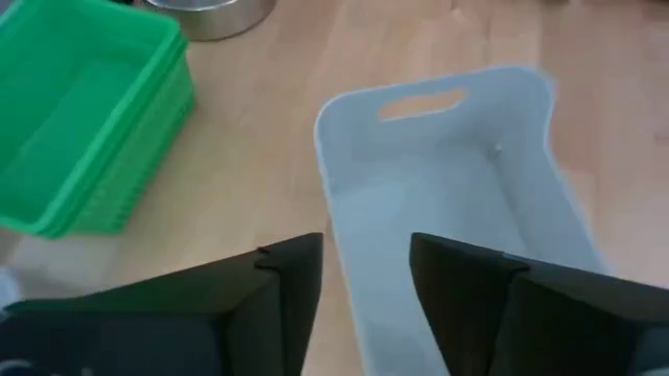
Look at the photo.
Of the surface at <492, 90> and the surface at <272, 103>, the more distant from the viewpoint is the surface at <272, 103>.
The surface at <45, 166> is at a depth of 26.6cm.
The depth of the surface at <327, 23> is 33.2cm.
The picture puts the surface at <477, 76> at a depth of 22.6cm.
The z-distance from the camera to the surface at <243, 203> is 25.6cm.
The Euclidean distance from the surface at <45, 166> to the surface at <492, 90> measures 34.5cm.
